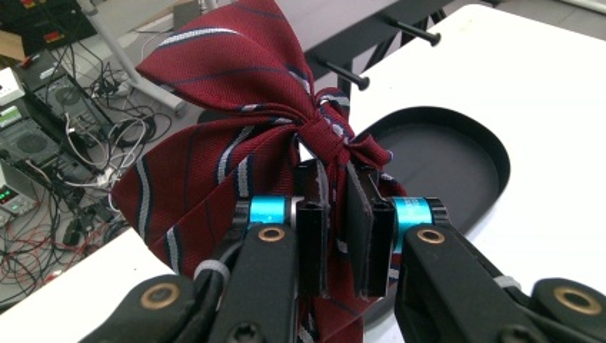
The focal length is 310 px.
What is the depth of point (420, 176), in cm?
35.4
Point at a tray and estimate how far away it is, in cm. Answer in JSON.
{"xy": [493, 177], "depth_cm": 33.6}
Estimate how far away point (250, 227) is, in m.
0.073
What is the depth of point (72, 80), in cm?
130.5
